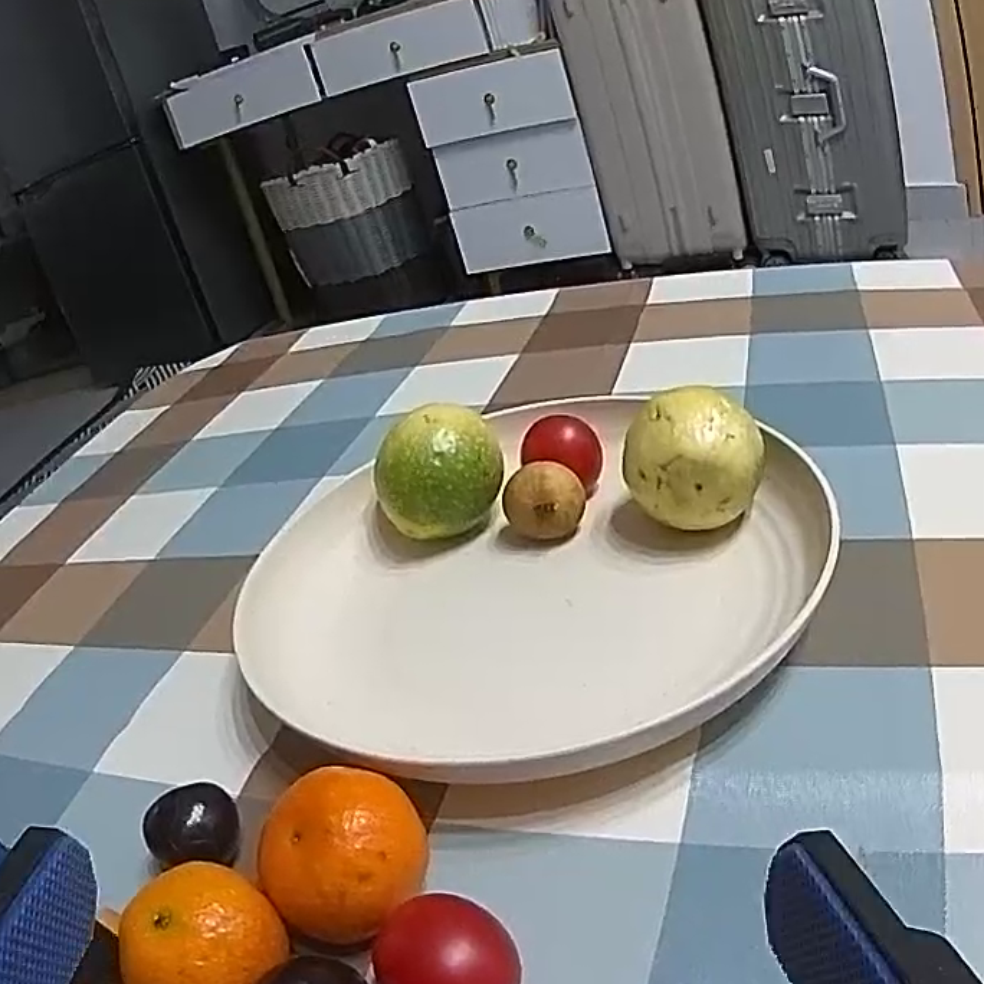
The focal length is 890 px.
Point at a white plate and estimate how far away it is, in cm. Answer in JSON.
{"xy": [489, 655], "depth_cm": 27.5}
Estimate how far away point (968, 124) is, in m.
1.647
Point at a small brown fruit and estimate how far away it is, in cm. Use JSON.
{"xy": [545, 499], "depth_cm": 30.0}
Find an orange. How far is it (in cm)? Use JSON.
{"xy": [345, 843], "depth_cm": 19.1}
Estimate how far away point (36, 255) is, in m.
2.217
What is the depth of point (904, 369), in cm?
35.9
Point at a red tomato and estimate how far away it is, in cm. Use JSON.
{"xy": [442, 954], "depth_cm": 16.8}
